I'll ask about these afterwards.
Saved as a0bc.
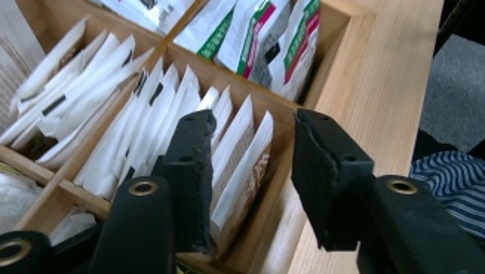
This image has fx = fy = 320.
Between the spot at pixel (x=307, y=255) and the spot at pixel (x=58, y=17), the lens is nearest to the spot at pixel (x=58, y=17).
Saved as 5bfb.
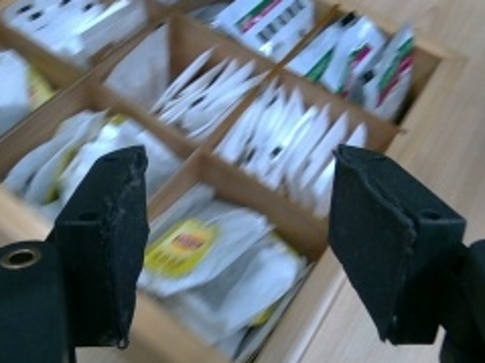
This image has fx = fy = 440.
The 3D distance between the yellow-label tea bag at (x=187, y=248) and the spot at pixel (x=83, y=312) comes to 105 mm.
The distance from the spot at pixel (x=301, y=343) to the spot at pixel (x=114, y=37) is 186 mm.
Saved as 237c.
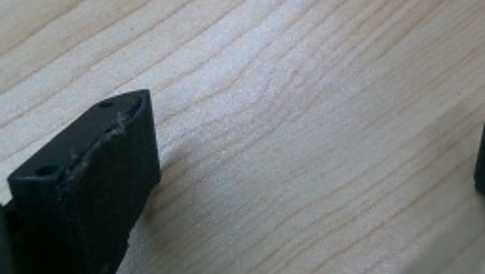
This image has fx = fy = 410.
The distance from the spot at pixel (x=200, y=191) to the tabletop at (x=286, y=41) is 48 mm.
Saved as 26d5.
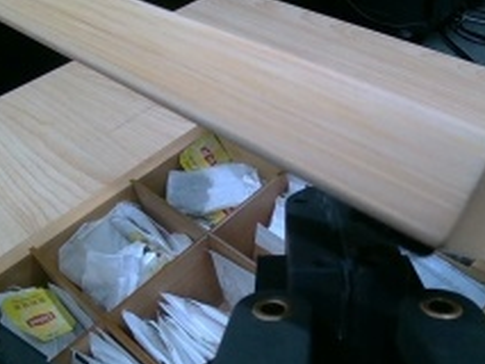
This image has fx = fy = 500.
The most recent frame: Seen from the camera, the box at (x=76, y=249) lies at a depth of 291 mm.
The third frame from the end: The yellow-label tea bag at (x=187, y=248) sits 179 mm from the camera.
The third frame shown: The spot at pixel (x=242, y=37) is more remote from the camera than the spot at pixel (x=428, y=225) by 25 mm.
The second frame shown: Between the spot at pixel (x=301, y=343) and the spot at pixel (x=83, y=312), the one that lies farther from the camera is the spot at pixel (x=301, y=343).
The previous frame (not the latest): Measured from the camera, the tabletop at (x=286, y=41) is 114 mm away.
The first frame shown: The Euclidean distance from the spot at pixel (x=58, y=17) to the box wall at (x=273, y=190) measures 123 mm.
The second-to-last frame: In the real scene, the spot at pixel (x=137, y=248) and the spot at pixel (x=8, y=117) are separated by 50 mm, point to point.
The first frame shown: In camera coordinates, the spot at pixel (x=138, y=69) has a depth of 127 mm.
